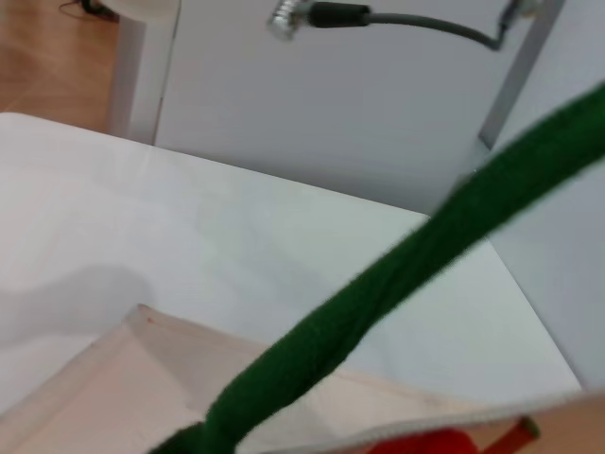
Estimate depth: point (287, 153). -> Approx. 68.1cm
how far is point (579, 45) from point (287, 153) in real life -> Approx. 33.2cm
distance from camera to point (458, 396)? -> Approx. 43.6cm
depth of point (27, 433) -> Approx. 30.0cm
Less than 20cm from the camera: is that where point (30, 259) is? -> No
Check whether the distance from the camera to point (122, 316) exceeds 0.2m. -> Yes
